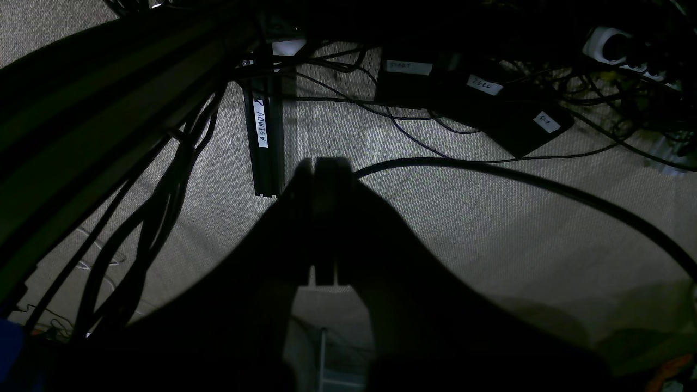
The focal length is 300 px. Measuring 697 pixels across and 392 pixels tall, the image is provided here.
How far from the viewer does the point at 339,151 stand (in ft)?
2.098

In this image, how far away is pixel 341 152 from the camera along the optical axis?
64.1 cm
